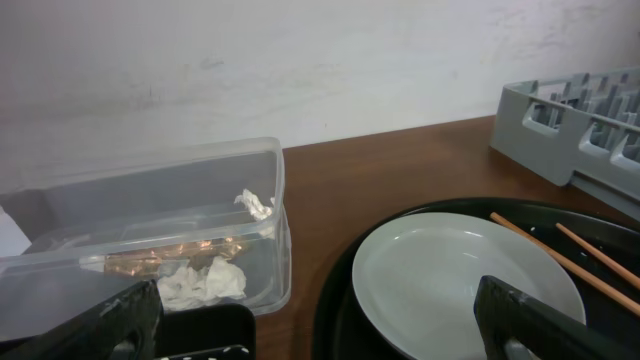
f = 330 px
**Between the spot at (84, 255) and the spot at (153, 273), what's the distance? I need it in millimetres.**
63 millimeters

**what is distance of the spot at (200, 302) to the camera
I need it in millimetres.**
285 millimeters

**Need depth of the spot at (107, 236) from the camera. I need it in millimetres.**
417 millimeters

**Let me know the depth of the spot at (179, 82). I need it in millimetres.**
538 millimeters

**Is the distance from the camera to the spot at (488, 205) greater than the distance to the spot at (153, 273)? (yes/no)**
yes

